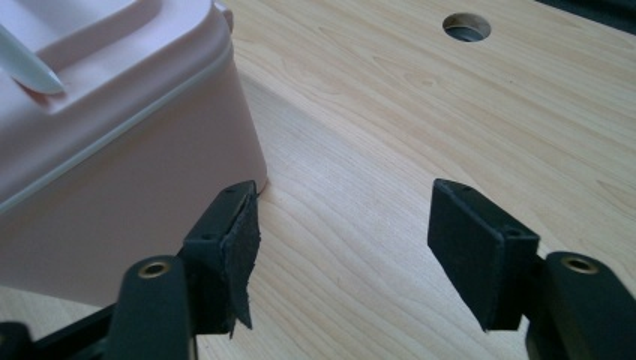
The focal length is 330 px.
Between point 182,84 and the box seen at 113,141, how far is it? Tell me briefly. The box seen at 113,141 and point 182,84 are 38 millimetres apart.
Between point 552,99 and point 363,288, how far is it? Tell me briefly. Point 363,288 and point 552,99 are 241 millimetres apart.
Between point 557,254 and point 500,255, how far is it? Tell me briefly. Point 500,255 and point 557,254 are 11 millimetres apart.
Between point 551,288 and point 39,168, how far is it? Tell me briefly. Point 39,168 and point 551,288 are 161 millimetres apart.
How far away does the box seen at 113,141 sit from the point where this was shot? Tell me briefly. Seen from the camera, the box seen at 113,141 lies at a depth of 136 millimetres.
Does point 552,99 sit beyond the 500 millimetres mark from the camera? no
